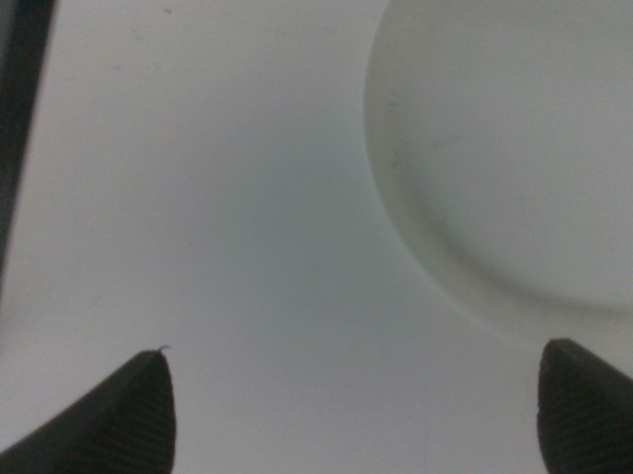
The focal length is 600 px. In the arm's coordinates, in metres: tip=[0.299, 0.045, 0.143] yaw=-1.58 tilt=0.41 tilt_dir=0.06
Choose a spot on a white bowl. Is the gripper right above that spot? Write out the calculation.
White bowl: at (563, 143)
Spot straight below the gripper: (361, 316)
Error right in the image: about 0.083 m
Error up in the image: about 0.066 m
Image right, in the arm's axes = (cos(yaw), sin(yaw)) = (cos(-1.58), sin(-1.58)) = (-0.009, -1.000)
Image up, in the arm's axes = (-sin(yaw), cos(yaw)) = (1.000, -0.009)
Move = error right * image right + error up * image up = 0.083 * (-0.009, -1.000) + 0.066 * (1.000, -0.009) = (0.065, -0.084) m
New position = tip + move = (0.299, 0.045) + (0.065, -0.084) = (0.364, -0.039) m
Length of the move = sqrt(0.065^2 + (-0.084)^2) = 0.106 m
Lined up (within 0.02 m)? 0.106 >= 0.02, so no
